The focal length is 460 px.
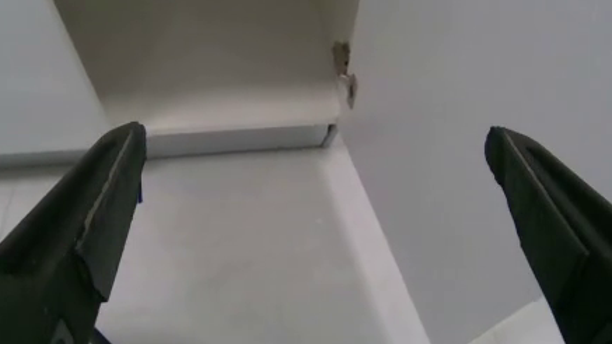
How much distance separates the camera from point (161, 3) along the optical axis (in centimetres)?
86.6

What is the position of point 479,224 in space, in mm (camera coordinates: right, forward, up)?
(159, 433, -47)

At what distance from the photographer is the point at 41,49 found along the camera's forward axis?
1.895ft

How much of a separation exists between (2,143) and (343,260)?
604 mm

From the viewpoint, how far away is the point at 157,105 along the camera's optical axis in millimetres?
761

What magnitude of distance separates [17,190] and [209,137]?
356 mm

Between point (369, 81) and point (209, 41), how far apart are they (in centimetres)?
35.8

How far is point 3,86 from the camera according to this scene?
2.059ft

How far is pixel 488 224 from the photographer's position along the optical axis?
1.380 ft

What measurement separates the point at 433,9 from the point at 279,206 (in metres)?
0.465

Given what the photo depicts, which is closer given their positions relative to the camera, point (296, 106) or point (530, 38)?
point (530, 38)

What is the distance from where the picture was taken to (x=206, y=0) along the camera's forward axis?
877 mm

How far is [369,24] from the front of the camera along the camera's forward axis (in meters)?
0.596

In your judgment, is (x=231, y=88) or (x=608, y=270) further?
(x=231, y=88)

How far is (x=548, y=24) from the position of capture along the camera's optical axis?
0.303 m

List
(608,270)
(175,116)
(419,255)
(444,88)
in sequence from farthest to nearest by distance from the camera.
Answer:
1. (175,116)
2. (419,255)
3. (444,88)
4. (608,270)

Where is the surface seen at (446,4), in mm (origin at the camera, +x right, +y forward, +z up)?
(124, 407, 150)

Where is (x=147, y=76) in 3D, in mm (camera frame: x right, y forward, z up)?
(-280, 787, 171)

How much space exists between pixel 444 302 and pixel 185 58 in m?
0.589

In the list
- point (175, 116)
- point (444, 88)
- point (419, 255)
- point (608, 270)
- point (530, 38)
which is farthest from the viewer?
point (175, 116)

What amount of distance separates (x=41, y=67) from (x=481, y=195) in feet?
1.894

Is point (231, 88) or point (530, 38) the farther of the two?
point (231, 88)

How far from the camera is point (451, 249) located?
0.496m
